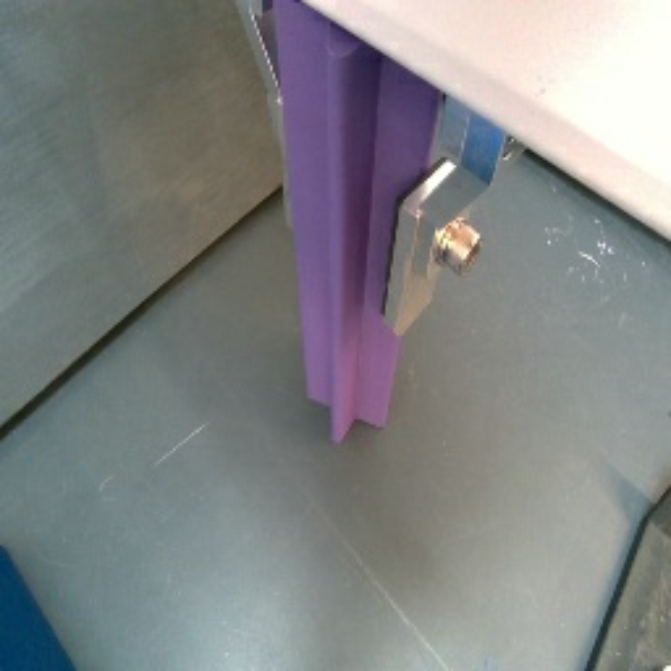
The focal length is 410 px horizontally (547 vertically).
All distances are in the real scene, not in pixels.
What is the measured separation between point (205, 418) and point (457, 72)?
18.2 cm

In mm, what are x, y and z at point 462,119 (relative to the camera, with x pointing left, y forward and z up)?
(-33, 99, 40)

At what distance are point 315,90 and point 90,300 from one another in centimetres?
17.5

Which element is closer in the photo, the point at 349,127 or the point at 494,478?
the point at 349,127

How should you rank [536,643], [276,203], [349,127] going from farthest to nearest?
[276,203] > [536,643] > [349,127]

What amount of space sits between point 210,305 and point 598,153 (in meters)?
0.216

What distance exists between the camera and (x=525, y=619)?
175 mm

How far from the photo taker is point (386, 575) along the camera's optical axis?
0.183 m

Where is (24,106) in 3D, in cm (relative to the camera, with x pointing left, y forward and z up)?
(15.0, 20.2, 8.7)

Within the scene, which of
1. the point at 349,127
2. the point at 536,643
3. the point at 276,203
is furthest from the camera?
the point at 276,203

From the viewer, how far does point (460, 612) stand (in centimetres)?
17.6

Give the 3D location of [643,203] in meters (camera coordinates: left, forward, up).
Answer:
(-0.048, 0.062, 0.016)

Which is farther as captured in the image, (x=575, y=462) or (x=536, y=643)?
(x=575, y=462)

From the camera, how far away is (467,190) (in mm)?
109

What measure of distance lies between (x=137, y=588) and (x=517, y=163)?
31.5 cm

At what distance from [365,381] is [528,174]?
19.8 cm

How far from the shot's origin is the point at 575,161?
0.065m

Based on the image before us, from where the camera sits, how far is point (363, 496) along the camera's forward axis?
198 mm

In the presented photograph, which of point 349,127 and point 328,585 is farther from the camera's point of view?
point 328,585

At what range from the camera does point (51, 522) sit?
192 millimetres

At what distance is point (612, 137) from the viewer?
0.061 meters

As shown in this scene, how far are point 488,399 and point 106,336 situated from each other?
0.713 feet

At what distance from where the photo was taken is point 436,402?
0.219 m
